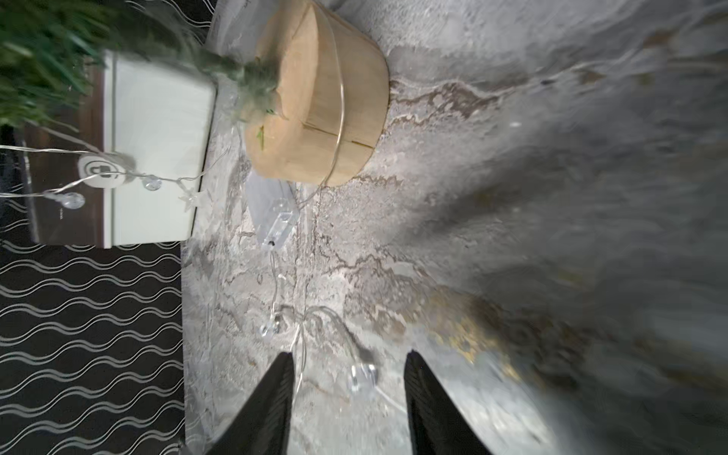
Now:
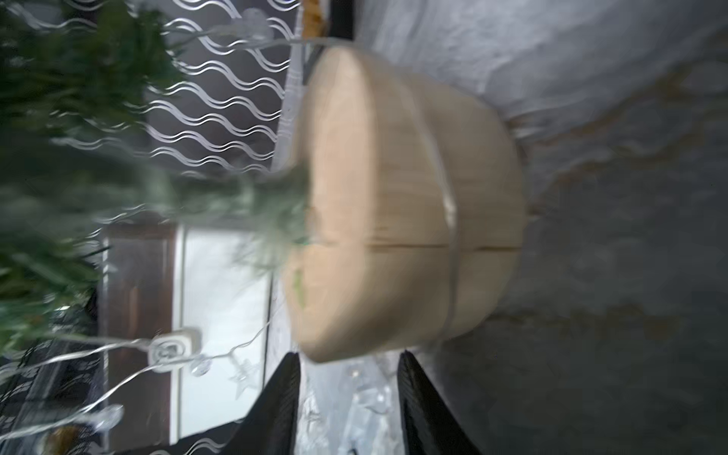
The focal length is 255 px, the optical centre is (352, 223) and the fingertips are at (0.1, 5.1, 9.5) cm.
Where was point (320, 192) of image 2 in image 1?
[283, 86]
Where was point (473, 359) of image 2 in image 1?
[342, 195]
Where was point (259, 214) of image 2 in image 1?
[244, 86]
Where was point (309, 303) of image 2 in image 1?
[267, 147]
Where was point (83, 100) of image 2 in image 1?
out of view
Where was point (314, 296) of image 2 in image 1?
[270, 143]
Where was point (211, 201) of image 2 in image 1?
[217, 70]
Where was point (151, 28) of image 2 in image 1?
out of view
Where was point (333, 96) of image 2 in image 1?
[301, 31]
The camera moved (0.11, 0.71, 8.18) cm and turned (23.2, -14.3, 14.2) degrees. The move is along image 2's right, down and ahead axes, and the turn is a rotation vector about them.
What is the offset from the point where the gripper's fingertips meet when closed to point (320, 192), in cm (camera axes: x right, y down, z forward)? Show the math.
Match in image 1: (283, 86)
Lens distortion: small, but non-square pixels can throw off triangulation
Depth ≈ 7.9 cm
Right of the camera = (x − centre x) × depth ÷ focal length = (320 − 352) × 7.9 ÷ 255 = -1.0 cm
Down from the camera = (y − centre y) × depth ÷ focal length = (192 − 223) × 7.9 ÷ 255 = -1.0 cm
Offset = (right, down, depth) − fingertips = (-1.0, -1.0, 7.9) − (0.1, 5.1, 9.5) = (-1.1, -6.1, -1.6) cm
Between the fingers? no
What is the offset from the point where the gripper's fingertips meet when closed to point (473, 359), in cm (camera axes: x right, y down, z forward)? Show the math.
Match in image 1: (342, 195)
Lens distortion: small, but non-square pixels can throw off triangulation
Depth ≈ 8.4 cm
Right of the camera ≈ 4.0 cm
Down from the camera ≈ 4.2 cm
Offset = (right, down, depth) − fingertips = (4.0, 4.2, 8.4) − (0.1, 5.1, 9.5) = (3.9, -0.9, -1.1) cm
Between the fingers? maybe
